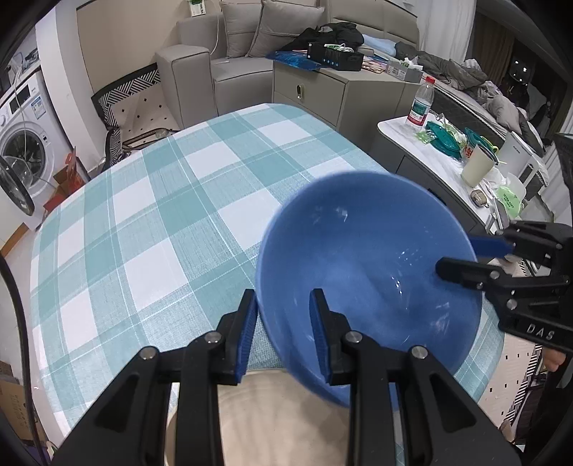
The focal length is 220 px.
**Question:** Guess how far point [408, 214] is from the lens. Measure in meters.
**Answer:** 0.159 meters.

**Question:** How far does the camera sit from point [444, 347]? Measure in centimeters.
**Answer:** 11.9 centimeters.

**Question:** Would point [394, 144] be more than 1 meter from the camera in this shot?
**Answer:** No.

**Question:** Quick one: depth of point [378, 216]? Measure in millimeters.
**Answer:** 169 millimeters.

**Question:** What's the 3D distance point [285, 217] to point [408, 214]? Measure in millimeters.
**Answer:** 104 millimeters.

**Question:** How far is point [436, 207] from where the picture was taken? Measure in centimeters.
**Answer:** 14.3 centimeters.

